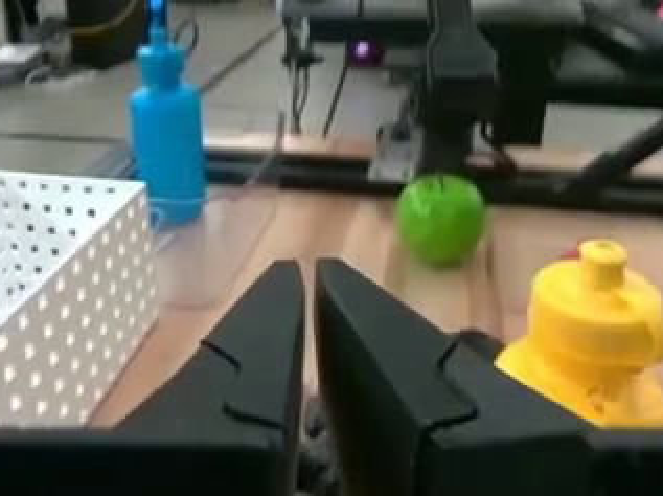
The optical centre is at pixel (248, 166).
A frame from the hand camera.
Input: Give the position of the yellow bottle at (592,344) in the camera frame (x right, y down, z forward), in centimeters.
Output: (12.7, 6.6, 24.9)
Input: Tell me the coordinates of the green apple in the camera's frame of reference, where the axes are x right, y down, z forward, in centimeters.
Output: (17.0, 3.5, 60.1)
